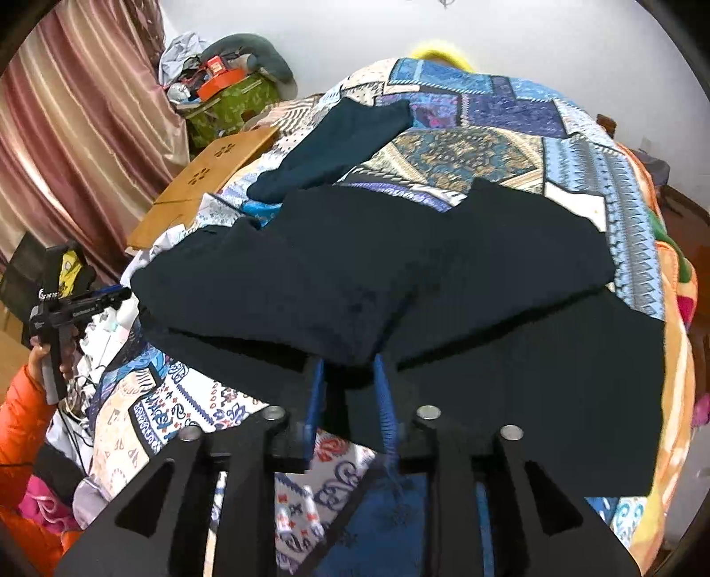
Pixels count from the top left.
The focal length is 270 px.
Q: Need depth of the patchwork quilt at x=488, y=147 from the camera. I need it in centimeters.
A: around 29.9 cm
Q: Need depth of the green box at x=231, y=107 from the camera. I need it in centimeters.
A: around 113.9 cm
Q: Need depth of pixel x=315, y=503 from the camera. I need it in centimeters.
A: around 10.3 cm
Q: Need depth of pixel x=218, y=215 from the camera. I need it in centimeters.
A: around 44.8 cm
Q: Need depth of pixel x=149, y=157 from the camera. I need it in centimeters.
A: around 119.3 cm
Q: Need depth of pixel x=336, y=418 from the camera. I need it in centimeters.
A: around 13.4 cm
